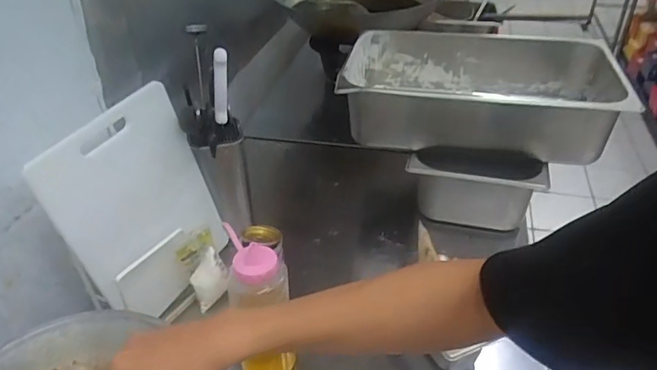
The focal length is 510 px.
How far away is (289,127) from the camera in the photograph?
5.030 feet

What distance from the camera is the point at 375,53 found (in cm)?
121.6

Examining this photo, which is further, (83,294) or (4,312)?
(83,294)

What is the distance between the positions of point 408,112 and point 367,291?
54.1 centimetres

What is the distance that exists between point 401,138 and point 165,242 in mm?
469

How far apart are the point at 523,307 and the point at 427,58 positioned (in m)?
0.851

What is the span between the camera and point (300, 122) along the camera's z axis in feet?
5.096

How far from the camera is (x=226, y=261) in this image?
3.089ft

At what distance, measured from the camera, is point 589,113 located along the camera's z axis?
0.875 m

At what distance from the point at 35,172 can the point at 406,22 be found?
41.08 inches

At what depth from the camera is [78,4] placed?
0.788 meters

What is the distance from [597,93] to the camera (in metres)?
1.024

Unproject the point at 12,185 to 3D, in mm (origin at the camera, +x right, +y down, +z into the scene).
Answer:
(-430, 1, 692)

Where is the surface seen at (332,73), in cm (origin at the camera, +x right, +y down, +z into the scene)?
(1.2, -35.2, 160.0)

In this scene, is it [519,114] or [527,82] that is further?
[527,82]

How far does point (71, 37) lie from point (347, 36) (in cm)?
78.4

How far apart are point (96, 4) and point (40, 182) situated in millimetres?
334

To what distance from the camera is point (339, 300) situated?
0.456 m

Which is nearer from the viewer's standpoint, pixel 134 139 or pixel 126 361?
pixel 126 361

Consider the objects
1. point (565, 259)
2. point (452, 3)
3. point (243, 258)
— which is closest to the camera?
point (565, 259)

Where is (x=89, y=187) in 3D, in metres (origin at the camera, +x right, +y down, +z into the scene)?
(-0.343, 0.004, 0.731)

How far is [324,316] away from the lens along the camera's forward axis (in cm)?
45.2

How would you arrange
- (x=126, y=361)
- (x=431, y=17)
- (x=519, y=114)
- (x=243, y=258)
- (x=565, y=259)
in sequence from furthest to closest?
(x=431, y=17) > (x=519, y=114) > (x=243, y=258) > (x=126, y=361) > (x=565, y=259)
